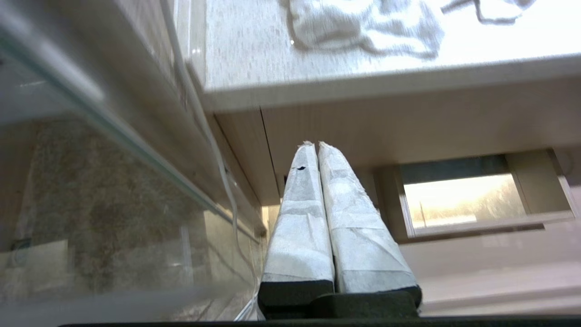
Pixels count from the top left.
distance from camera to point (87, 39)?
18.4 centimeters
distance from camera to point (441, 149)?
59.9 centimeters
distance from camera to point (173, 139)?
31.6 centimeters
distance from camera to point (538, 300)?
72.2 centimeters
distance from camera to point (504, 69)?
29.7 centimeters
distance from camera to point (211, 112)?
34.7 centimeters
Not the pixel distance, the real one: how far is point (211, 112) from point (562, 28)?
38.1 centimeters
